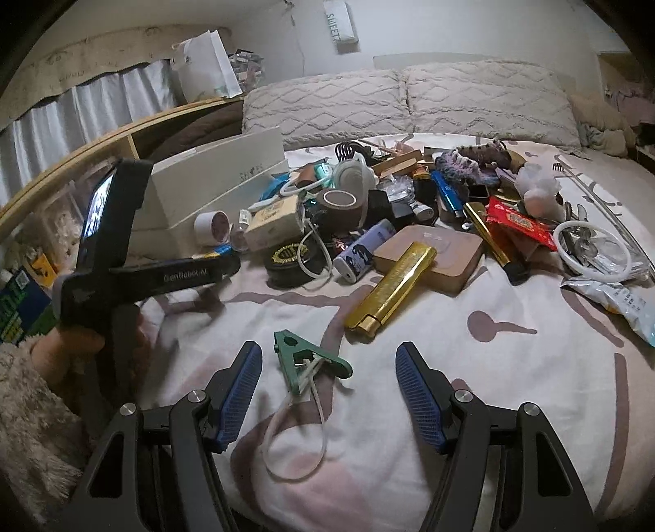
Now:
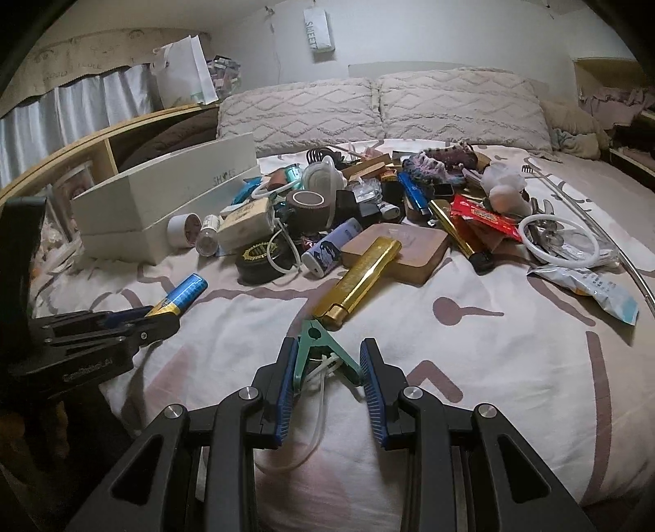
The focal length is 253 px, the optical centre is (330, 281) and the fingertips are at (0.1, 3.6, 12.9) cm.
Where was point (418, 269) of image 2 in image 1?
[453, 278]
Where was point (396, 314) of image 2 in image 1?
[430, 327]
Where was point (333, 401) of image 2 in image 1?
[363, 416]
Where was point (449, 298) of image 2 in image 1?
[484, 311]
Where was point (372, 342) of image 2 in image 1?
[412, 346]
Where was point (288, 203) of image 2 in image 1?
[319, 203]
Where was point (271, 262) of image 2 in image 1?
[301, 266]
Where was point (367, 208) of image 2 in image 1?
[400, 209]
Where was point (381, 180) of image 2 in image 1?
[413, 178]
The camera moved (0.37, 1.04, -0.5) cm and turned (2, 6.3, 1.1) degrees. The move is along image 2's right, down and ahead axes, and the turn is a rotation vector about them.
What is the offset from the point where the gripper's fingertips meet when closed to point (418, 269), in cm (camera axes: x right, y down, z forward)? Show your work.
Match in image 1: (453, 278)
Lens distortion: small
With the camera's turn undone = (453, 278) rotated by (-2, -6.3, -1.1) degrees = (420, 285)
Parallax in y = 285 - 269 = 16 px
Pixels from centre = 285 - 281 = 4 px
Depth = (focal length × move down - pixels from centre × move ahead) / parallax = (253 × 1.04 - 4 × (-0.5)) / 16 = (263.12 - (-2)) / 16 = 265.12 / 16 = 16.6 cm
Right of the camera ≈ 6.0 cm
Down from the camera ≈ -0.8 cm
Offset = (right, down, depth) - fingertips = (6.0, -0.8, 16.6) - (0.1, 3.6, 12.9) = (5.9, -4.4, 3.7) cm
If I closed now, would that point be between the fingertips? no
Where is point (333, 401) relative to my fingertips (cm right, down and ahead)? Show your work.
Match in image 1: (363, 416)
Lens distortion: too large to triangulate
Depth ≈ 10.5 cm
Right of the camera ≈ 0.2 cm
Down from the camera ≈ 5.4 cm
Offset = (right, down, depth) - fingertips = (0.2, 5.4, 10.5) - (0.1, 3.6, 12.9) = (0.1, 1.8, -2.4) cm
If I closed now, would that point be between the fingertips? maybe
